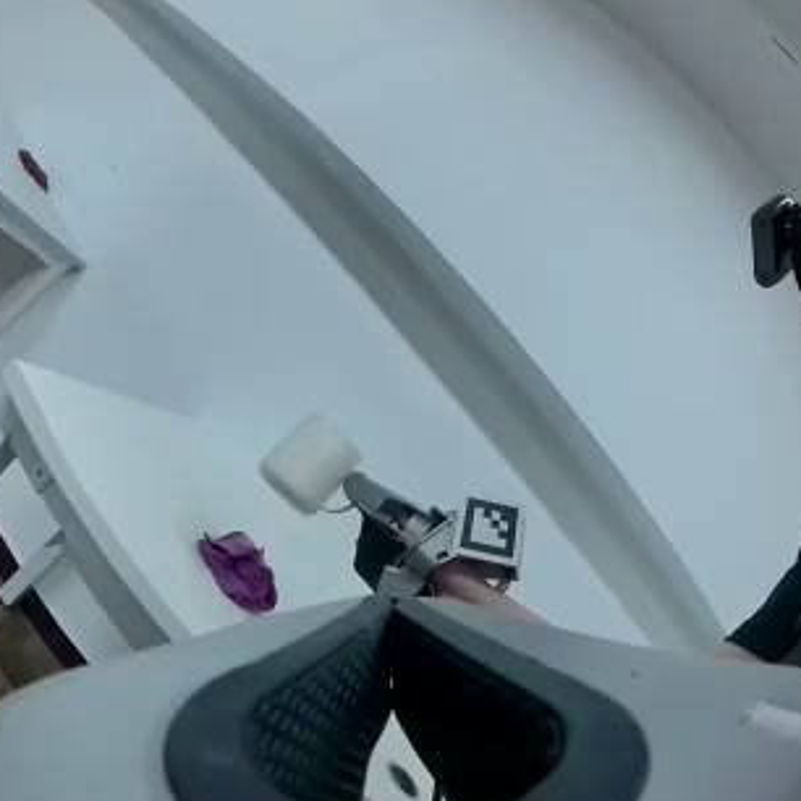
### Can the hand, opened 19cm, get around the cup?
Yep.

